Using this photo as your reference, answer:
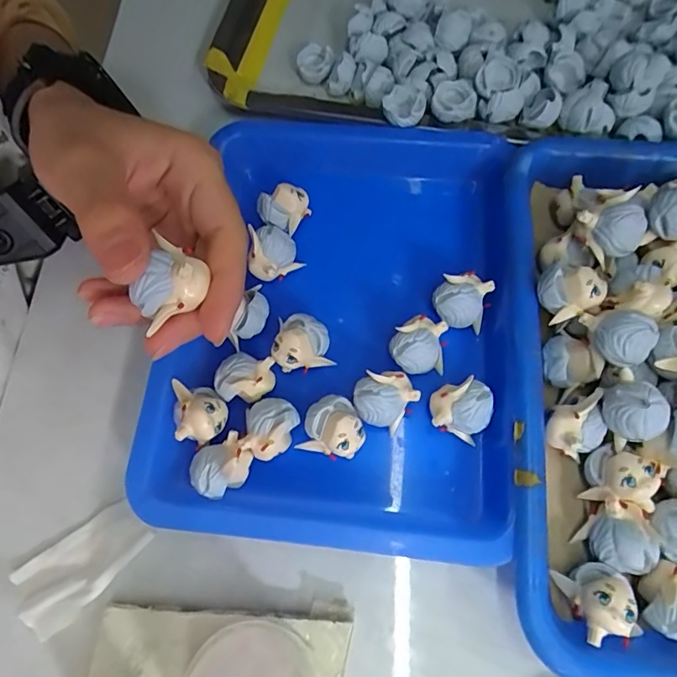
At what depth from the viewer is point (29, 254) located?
0.225 metres

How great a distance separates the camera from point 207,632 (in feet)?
0.660

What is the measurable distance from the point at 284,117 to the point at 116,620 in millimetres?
272

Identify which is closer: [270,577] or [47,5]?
[270,577]

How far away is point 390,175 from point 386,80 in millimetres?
56

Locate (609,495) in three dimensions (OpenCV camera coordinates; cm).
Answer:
(11.5, 6.7, 20.3)

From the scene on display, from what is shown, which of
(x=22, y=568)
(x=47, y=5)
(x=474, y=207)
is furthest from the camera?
(x=47, y=5)

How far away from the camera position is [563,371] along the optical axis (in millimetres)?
218

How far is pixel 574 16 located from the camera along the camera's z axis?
0.309 m

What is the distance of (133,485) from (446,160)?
0.232 m

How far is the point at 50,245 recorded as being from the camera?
22.6 cm

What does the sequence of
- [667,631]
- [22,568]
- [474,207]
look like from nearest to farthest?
[667,631]
[22,568]
[474,207]

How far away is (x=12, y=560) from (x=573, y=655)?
9.72 inches

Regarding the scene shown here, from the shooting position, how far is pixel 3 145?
252 mm

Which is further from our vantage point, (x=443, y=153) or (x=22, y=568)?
(x=443, y=153)

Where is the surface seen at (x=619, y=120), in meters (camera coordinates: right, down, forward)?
(0.161, -0.125, 0.273)

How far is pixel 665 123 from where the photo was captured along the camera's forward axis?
0.261 metres

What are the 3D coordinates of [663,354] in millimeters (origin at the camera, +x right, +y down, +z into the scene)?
(138, 7, 202)

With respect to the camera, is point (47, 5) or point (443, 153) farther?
point (47, 5)

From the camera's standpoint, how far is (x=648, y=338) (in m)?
0.198

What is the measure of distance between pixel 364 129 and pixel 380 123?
0.035 ft

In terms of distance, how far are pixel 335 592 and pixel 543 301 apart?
16.3 cm

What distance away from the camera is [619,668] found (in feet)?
0.581
